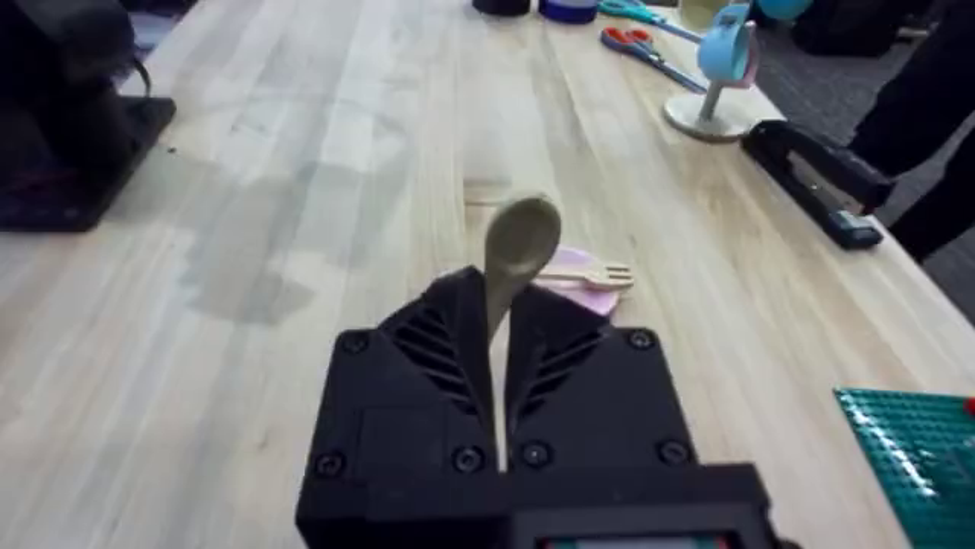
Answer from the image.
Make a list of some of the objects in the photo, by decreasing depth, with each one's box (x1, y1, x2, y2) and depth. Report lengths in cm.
teal-handled scissors: [600, 27, 707, 93]; 81.3 cm
white cup stand: [663, 81, 757, 142]; 65.7 cm
blue cup: [698, 5, 750, 81]; 55.9 cm
black stapler: [742, 120, 893, 250]; 52.0 cm
wooden fork: [538, 262, 634, 291]; 43.1 cm
pink plate: [535, 246, 620, 316]; 41.5 cm
green building baseplate: [835, 389, 975, 549]; 35.5 cm

